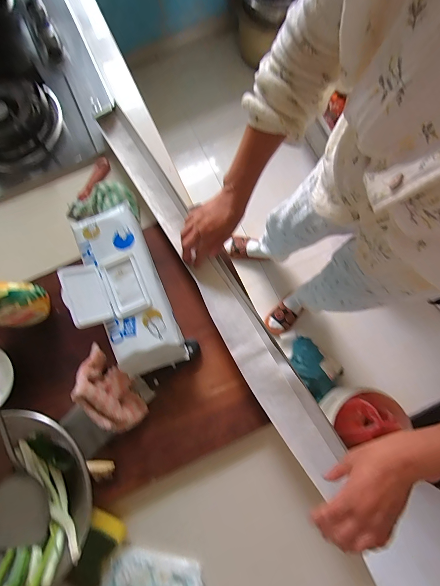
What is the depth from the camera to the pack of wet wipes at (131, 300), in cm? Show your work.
Edges: (84, 219), (145, 374)
Physical size parallel to the image plane ≈ 27.9 cm
Apparent size = √((145 - 84)² + (374 - 219)²) = 167 px
Focal length ≈ 280 px
Distance from the camera = focal length × physical size / apparent size = 280 × 27.9 / 167 = 46.8 cm
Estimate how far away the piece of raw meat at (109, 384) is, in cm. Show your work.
Edges: (79, 366), (136, 426)
Physical size parallel to the image plane ≈ 14.1 cm
Apparent size = √((136 - 79)² + (426 - 366)²) = 83 px
Distance from the camera = focal length × physical size / apparent size = 280 × 14.1 / 83 = 47.6 cm
